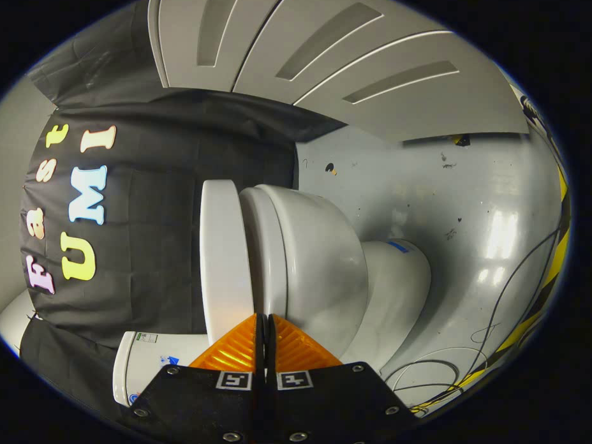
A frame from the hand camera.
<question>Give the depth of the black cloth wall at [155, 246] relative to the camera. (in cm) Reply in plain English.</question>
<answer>The range from the camera to the black cloth wall at [155, 246] is 91.7cm.</answer>
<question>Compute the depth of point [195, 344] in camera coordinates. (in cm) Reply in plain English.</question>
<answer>The camera sees point [195, 344] at a depth of 42.1cm.</answer>
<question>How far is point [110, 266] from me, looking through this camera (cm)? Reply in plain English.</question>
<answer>The camera sees point [110, 266] at a depth of 76.7cm.</answer>
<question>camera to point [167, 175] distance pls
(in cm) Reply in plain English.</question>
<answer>From the lens, point [167, 175] is about 95.3cm away.</answer>
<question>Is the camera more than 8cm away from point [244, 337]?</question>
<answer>Yes.</answer>
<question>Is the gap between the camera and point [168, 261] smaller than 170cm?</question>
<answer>Yes.</answer>
